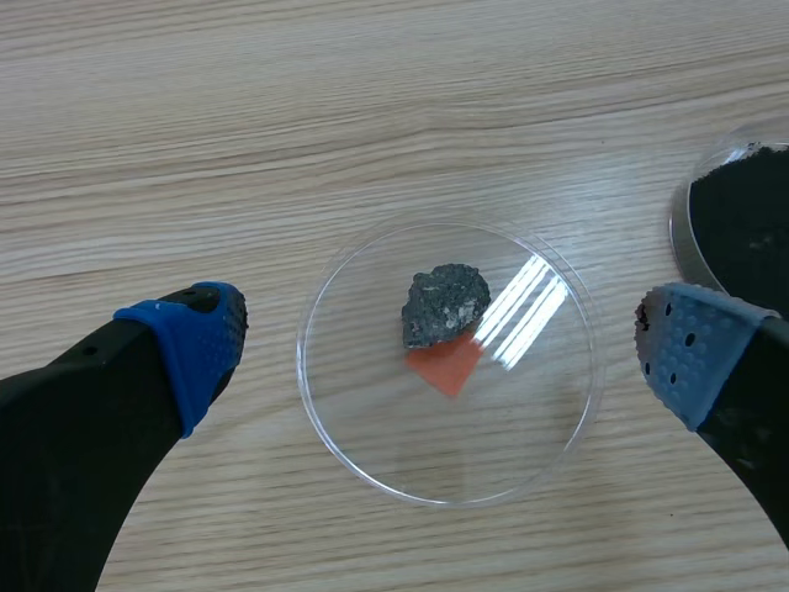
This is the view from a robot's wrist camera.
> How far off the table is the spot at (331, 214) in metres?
About 0.000 metres
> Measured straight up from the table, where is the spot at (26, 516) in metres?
About 0.084 metres
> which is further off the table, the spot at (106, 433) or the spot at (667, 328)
The spot at (106, 433)
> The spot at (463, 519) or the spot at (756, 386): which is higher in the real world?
The spot at (756, 386)
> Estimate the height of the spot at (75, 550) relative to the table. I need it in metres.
About 0.074 metres
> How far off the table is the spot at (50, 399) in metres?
About 0.086 metres
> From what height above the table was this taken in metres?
About 0.147 metres
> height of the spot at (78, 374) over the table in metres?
About 0.082 metres
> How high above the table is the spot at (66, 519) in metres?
About 0.077 metres
